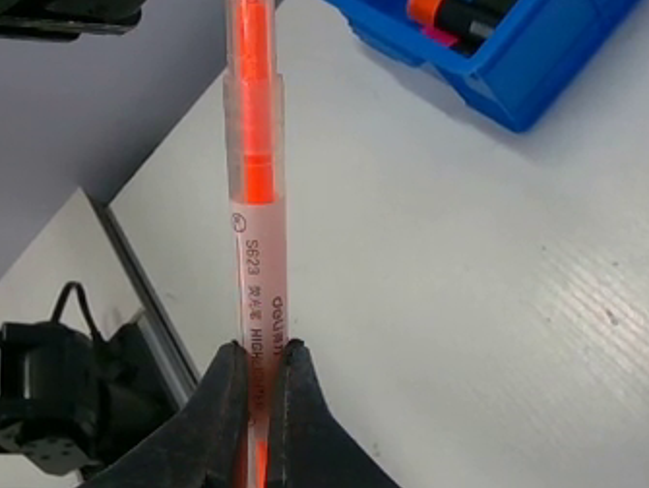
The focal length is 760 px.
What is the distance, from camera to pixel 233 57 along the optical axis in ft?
0.40

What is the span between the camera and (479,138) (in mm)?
517

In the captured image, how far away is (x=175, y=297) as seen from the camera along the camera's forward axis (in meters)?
0.63

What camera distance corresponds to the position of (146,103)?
2.446 feet

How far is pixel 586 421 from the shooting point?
15.98 inches

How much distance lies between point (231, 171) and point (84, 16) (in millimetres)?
75

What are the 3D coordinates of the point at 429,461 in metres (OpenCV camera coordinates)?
(0.061, 0.129, 0.447)

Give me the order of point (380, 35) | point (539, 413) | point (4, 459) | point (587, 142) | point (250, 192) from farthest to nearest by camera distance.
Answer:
point (4, 459), point (380, 35), point (587, 142), point (539, 413), point (250, 192)

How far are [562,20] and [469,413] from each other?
0.24m

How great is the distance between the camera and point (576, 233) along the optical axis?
450 millimetres

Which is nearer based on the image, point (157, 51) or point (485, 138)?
point (485, 138)

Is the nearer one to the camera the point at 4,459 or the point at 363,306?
the point at 363,306

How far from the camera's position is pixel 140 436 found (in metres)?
0.54

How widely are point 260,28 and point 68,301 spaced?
63.1 cm

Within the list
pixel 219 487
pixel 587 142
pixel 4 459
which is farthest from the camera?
pixel 4 459

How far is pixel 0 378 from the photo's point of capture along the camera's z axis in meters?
0.46

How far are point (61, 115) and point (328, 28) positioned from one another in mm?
266

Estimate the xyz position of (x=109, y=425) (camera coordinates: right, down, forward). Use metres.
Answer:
(-0.148, 0.125, 0.514)

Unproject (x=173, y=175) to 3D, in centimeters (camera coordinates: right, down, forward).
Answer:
(-14.0, -6.3, 69.9)

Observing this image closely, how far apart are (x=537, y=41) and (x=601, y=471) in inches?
9.57

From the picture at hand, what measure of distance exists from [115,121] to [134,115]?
2.0 centimetres

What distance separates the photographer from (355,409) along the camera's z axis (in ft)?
1.61

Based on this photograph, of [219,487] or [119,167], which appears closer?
[219,487]
